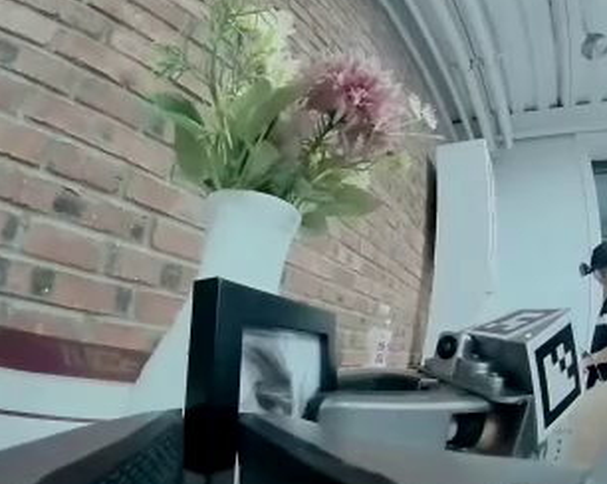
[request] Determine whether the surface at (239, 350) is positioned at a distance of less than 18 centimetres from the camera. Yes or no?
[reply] yes
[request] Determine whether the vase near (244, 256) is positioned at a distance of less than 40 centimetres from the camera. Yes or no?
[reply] yes
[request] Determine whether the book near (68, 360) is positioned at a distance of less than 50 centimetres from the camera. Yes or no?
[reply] yes
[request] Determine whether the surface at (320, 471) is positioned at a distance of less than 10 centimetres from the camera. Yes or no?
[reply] yes
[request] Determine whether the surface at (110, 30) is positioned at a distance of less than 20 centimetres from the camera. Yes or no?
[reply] no
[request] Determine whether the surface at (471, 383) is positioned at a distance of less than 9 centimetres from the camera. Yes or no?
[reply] no
